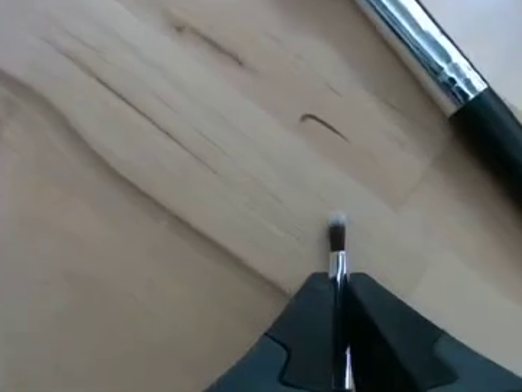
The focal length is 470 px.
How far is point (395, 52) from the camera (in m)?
0.111
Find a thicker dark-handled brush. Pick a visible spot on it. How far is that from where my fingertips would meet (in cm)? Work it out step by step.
Where the fingertips would meet: pixel (348, 297), depth ≈ 10.9 cm
Thicker dark-handled brush: pixel (483, 120), depth ≈ 10.3 cm
Ahead = object depth - fingertip depth = 10.3 - 10.9 = -0.6 cm
Right of the fingertips ≈ 2.9 cm
Down from the fingertips ≈ -4.0 cm
Total distance = √(ahead² + right² + down²) = √((-0.6)² + 2.9² + (-4.0)²) = 5.0 cm
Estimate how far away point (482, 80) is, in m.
0.105
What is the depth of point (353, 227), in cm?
10.5
